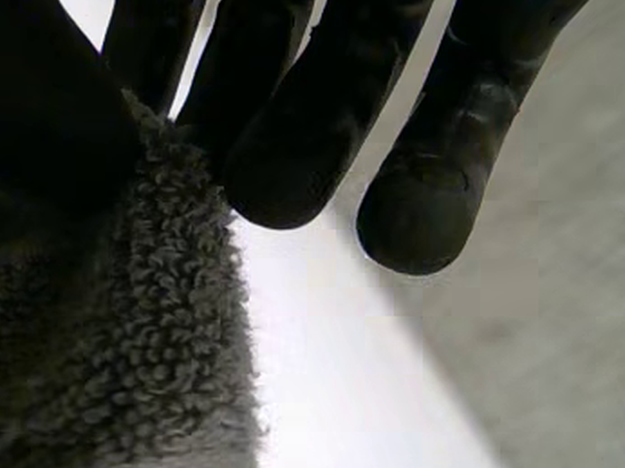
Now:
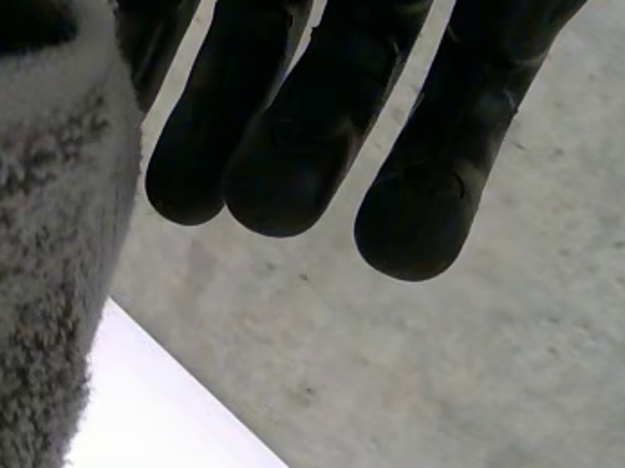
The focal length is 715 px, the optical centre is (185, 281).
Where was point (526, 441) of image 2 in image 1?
out of view
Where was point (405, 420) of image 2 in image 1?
[607, 387]
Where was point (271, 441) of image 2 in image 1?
[444, 369]
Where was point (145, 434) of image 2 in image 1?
[327, 325]
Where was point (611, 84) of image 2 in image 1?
out of view
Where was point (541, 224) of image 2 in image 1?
out of view
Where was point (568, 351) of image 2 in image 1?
out of view
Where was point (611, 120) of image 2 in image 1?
out of view
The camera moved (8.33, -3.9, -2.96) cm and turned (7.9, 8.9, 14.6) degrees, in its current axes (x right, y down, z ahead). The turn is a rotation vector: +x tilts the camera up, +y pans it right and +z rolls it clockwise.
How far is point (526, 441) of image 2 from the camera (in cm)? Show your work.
Match in image 1: out of view, so can't triangulate
Depth by eye: about 65.5 cm
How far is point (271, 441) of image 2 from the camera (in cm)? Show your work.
Match in image 1: (444, 369)
Lens distortion: small
Without the rotation = (444, 369) rotated by (-7.9, -8.9, -14.6) degrees = (355, 411)
Shift in x = 355 - 271 = 84 px
Pixels from centre = 355 - 185 = 170 px
Depth = (focal length * move right - pixels from centre * move ahead) / shift = (715 * 8.33 - 170 * (-2.96)) / 84 = (5955.95 - (-503.2)) / 84 = 6459.15 / 84 = 76.9 cm
